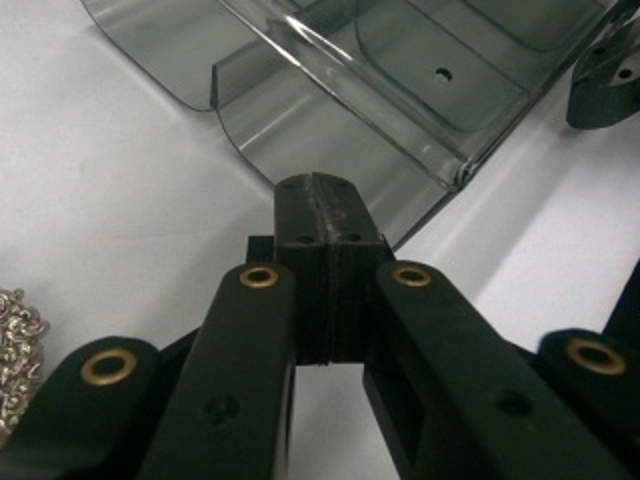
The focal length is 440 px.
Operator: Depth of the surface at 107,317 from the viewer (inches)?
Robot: Roughly 3.8in from the viewpoint.
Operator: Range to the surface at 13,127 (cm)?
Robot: The depth is 11.1cm.
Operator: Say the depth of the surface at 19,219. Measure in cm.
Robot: 10.1cm, roughly.
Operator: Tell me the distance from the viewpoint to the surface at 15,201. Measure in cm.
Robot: Approximately 10.3cm.
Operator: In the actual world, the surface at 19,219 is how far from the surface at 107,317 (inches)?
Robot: About 1.3in apart.
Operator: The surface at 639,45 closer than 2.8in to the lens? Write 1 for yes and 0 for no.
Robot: 0
